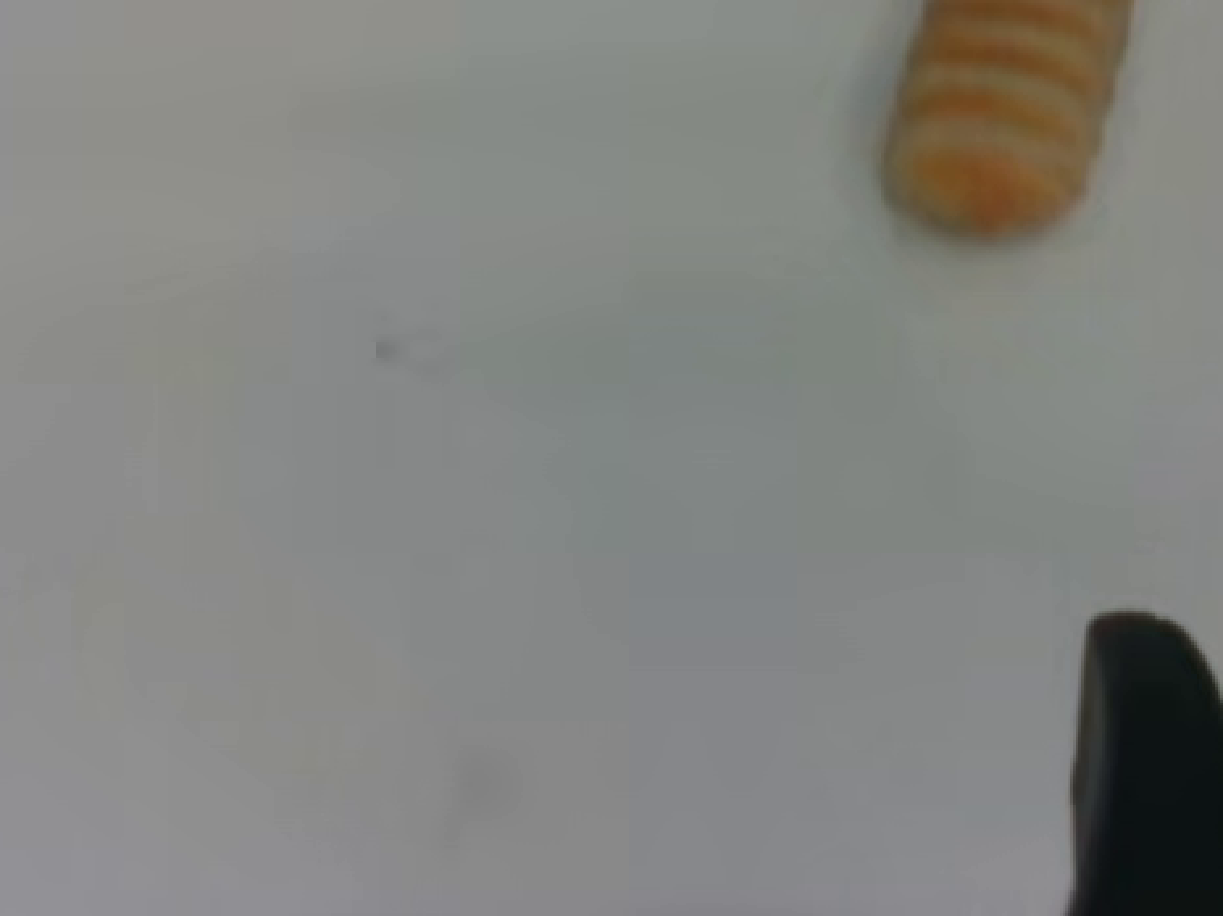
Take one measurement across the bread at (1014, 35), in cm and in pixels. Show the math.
Real span ≈ 6.4 cm
Edge pixels: (922, 11), (1121, 63)
Span in pixels = √((1121 - 922)² + (63 - 11)²) = 206 px
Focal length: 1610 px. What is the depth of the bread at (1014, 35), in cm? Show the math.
Distance = focal length × real span / span in pixels = 1610 × 6.4 / 206 = 50.0 cm
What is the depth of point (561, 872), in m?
0.42
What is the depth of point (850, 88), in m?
0.53
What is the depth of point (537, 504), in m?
0.46
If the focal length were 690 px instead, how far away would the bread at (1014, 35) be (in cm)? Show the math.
Distance = focal length × real span / span in pixels = 690 × 6.4 / 206 = 21.4 cm
